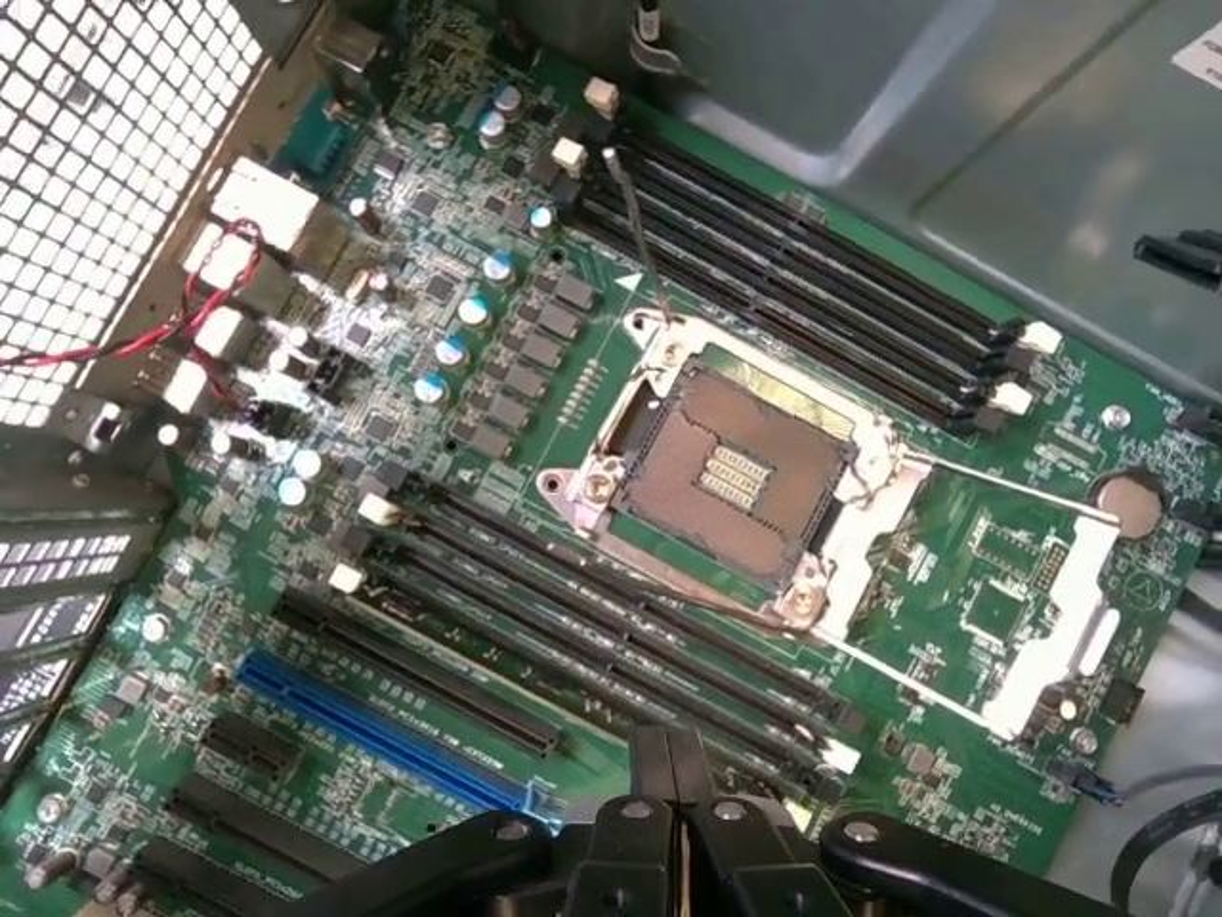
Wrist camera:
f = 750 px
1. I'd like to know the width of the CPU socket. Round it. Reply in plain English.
The breadth of the CPU socket is about 0.09 metres.
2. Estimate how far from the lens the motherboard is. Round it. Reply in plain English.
The range from the camera to the motherboard is 0.23 metres.
